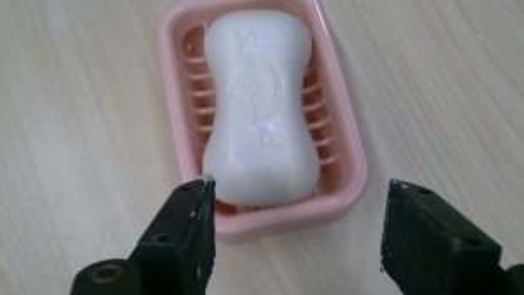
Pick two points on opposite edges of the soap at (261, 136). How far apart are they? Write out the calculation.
Actual span ≈ 9.3 cm
Opposite edges: (261, 9), (261, 206)
Apparent span = 206 - 9 = 197 px
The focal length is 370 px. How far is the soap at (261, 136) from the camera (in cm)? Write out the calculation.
Distance = focal length * actual span / apparent span = 370 * 9.3 / 197 = 17.5 cm
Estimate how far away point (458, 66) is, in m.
0.21
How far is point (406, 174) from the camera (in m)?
0.20
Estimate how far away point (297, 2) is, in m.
0.19
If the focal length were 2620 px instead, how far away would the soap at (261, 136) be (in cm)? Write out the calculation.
Distance = focal length * actual span / apparent span = 2620 * 9.3 / 197 = 123.7 cm
